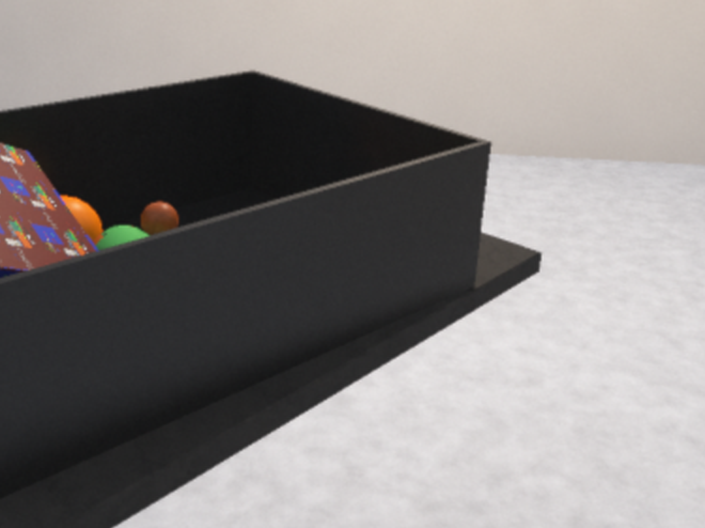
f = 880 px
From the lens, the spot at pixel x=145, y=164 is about 110 cm away.
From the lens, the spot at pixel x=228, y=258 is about 72 cm away.
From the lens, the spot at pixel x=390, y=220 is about 86 cm away.
